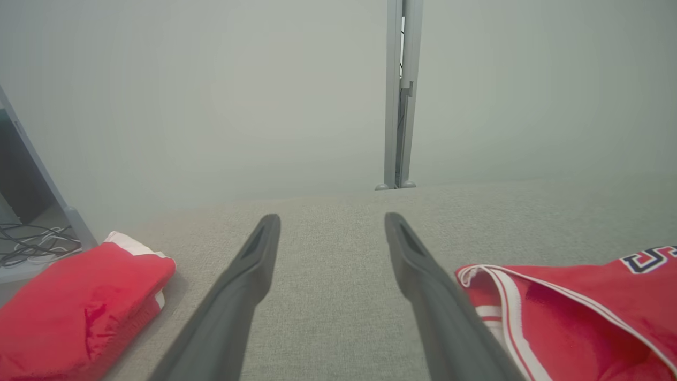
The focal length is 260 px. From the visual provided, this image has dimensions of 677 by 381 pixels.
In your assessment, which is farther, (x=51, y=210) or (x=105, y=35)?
(x=51, y=210)

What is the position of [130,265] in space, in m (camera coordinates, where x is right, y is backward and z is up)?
(-0.215, -0.260, -0.077)

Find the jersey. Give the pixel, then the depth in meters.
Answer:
(572, 314), 0.175 meters

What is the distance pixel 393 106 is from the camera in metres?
0.66

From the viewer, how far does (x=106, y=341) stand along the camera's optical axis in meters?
0.19

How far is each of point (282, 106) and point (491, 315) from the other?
0.61 m

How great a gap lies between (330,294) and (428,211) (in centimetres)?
19.5

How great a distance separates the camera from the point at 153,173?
28.78 inches

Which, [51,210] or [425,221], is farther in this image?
[51,210]

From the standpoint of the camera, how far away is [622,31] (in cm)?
57.3

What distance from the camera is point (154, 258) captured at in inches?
10.61

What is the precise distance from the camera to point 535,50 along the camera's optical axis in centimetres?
60.1

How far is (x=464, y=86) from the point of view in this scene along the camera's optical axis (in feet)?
2.11

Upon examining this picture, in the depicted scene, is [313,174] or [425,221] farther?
[313,174]

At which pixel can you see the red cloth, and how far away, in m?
(75, 298), 0.216 m

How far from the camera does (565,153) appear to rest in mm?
709

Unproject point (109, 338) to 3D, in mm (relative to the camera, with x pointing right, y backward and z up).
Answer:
(-177, -189, -115)

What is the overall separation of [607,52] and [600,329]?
0.76m

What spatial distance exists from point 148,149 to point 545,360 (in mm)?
872
